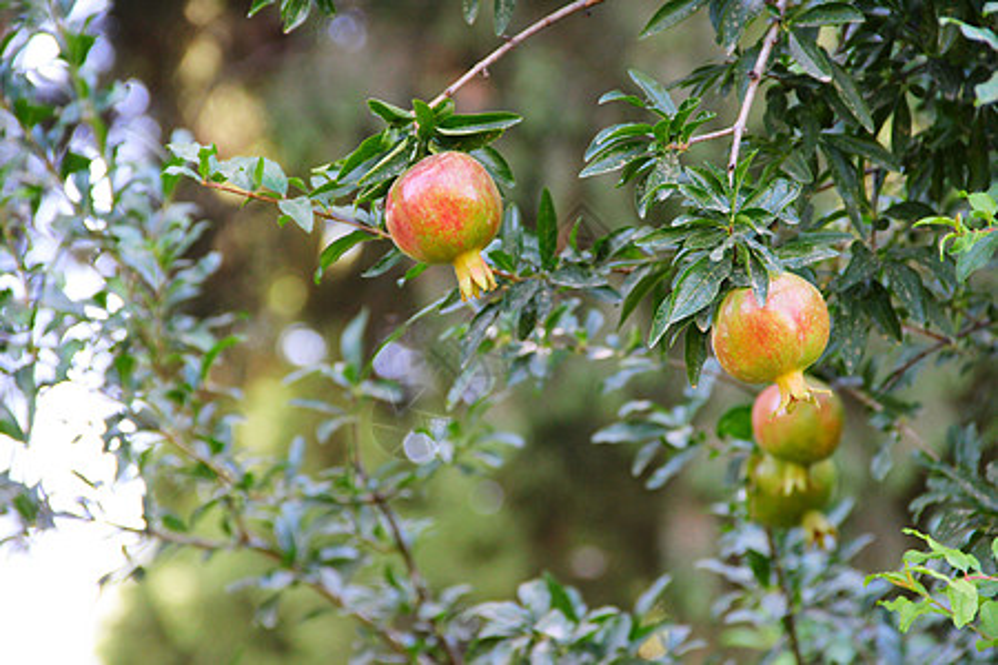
the green leaf located at (690, 295) longest visible dimension (cm): 6.6
measured distance the green leaf located at (690, 295) to the ripe pomegranate located at (446, 216) (cm): 16.4
required jaw opening for the green leaf located at (690, 295) (cm): 2.2
depth to the ripe pomegranate located at (446, 216) (cm): 93.5
width across the ripe pomegranate located at (446, 216) (cm): 7.3
